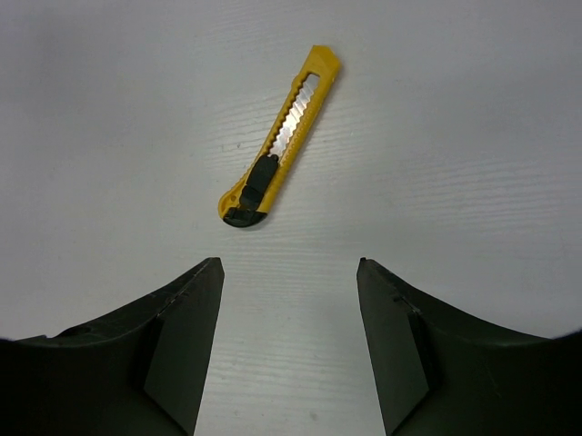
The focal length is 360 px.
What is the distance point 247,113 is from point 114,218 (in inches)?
5.16

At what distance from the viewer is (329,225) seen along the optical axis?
0.725ft

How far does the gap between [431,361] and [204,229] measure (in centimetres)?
19.9

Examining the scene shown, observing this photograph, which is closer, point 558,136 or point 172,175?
point 558,136

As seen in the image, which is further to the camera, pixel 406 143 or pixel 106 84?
pixel 106 84

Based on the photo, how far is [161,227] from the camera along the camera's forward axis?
0.850 feet

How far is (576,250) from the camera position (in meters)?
0.181

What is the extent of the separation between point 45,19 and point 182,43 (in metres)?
0.144

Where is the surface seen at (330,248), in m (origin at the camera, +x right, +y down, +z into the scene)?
(0.026, 0.020, 0.220)

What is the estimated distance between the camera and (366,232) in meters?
0.214

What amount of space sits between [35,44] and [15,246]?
0.577ft

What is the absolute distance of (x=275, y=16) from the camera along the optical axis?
23.8 centimetres

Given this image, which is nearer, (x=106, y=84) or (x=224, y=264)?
(x=224, y=264)

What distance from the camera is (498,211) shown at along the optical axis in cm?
19.3

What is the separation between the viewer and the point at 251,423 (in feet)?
0.761

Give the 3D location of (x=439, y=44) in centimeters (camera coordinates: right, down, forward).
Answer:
(8.8, -9.9, 20.5)

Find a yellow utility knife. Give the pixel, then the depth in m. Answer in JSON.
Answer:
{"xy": [277, 159], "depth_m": 0.228}

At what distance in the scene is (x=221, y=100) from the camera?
24.8 cm
